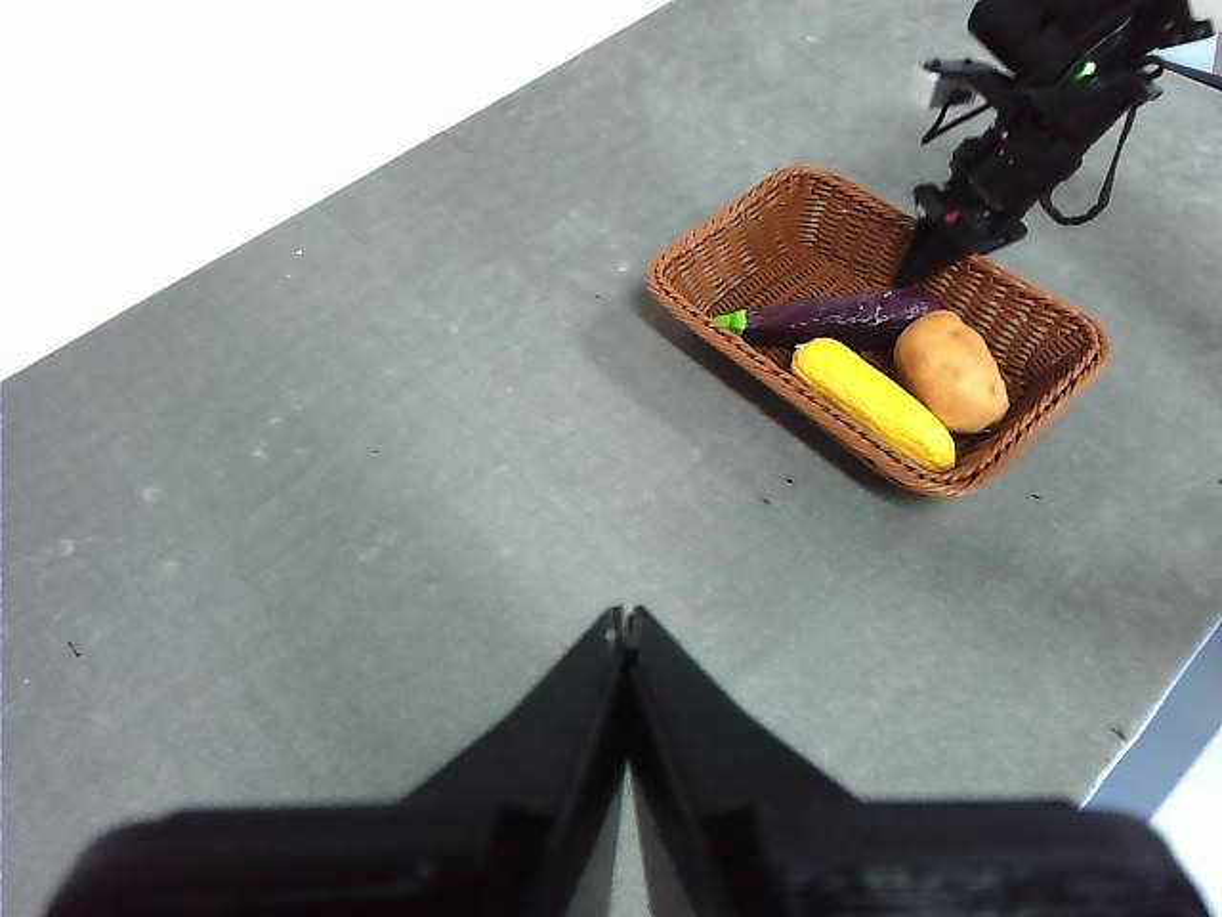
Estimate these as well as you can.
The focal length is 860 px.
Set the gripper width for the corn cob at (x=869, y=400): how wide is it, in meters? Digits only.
0.038

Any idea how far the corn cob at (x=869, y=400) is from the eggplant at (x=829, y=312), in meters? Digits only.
0.096

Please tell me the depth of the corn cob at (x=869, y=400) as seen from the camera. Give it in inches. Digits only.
23.1

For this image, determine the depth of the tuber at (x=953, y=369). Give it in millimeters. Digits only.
592

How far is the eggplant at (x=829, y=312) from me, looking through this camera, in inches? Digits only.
25.6

